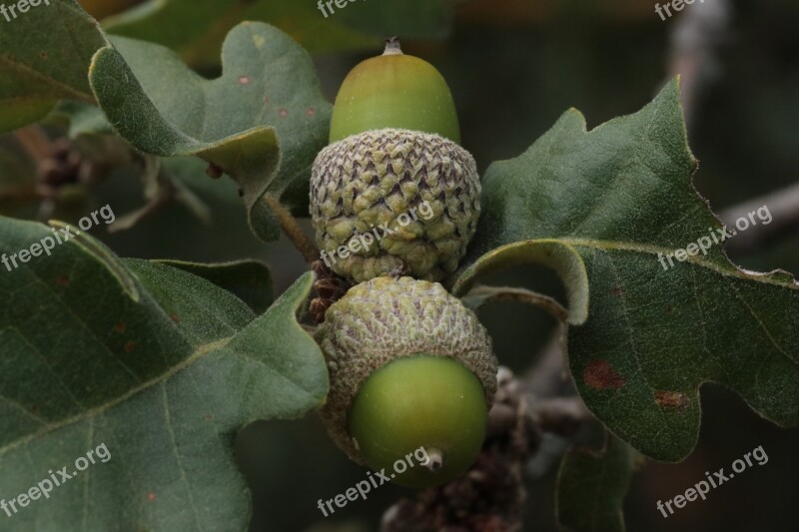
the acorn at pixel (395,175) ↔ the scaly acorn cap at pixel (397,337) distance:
0.018 m
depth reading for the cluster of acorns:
0.152 m
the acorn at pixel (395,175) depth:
0.159 m
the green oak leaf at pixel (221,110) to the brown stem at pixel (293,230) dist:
0.018 m
